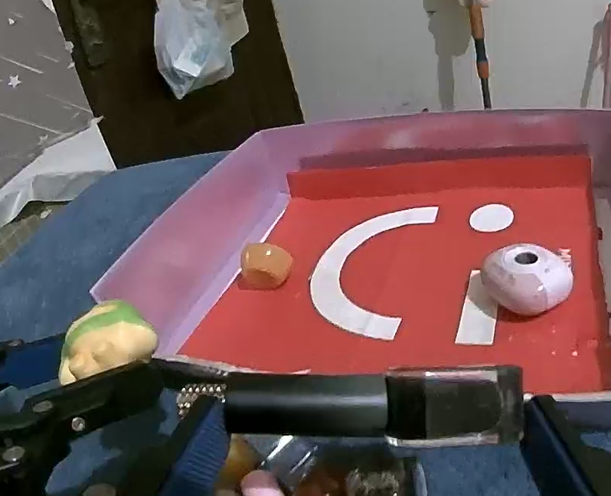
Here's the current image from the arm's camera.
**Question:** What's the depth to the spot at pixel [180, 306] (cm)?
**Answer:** The camera is 33.2 cm from the spot at pixel [180, 306].

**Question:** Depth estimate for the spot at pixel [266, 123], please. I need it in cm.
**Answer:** Its depth is about 151.6 cm.

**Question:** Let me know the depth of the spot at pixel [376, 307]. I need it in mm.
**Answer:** 287 mm or so.

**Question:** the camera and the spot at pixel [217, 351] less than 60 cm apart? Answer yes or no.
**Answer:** yes

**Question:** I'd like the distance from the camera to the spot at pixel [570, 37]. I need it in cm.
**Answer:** It's 108.4 cm away.

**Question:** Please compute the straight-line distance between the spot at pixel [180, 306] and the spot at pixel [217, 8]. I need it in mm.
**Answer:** My estimate is 1145 mm.

